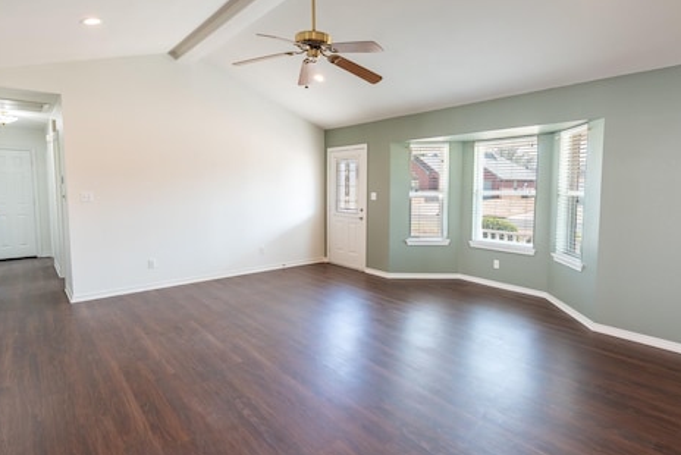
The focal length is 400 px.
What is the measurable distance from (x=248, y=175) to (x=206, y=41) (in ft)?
7.22

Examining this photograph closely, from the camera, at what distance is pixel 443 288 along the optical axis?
5344 millimetres

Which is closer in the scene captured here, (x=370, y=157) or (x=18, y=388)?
(x=18, y=388)

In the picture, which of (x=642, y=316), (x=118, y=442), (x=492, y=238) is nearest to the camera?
(x=118, y=442)

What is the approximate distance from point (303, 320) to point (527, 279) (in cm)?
293

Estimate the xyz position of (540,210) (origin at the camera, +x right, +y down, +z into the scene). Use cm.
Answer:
(254, -22, 489)

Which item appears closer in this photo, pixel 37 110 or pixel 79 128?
pixel 79 128

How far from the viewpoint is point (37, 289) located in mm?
5505

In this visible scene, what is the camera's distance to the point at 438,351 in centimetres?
339

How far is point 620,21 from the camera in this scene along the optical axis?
108 inches

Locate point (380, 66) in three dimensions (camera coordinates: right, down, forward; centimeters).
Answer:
(44, -173, 418)

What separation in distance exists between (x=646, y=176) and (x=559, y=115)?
40.8 inches

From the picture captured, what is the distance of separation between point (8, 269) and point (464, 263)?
738 cm

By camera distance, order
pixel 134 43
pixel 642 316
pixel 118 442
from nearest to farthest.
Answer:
1. pixel 118 442
2. pixel 642 316
3. pixel 134 43

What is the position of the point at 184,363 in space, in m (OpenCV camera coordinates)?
(-1.23, 1.07, 3.26)

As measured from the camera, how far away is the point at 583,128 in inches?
159

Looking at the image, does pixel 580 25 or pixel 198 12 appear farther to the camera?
pixel 198 12

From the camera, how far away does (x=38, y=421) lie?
253 centimetres

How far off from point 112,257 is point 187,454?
359 centimetres

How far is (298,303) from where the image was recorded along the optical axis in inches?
187

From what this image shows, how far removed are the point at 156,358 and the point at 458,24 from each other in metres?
3.71

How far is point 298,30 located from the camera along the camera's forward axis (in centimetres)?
374

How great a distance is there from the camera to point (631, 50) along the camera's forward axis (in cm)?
306
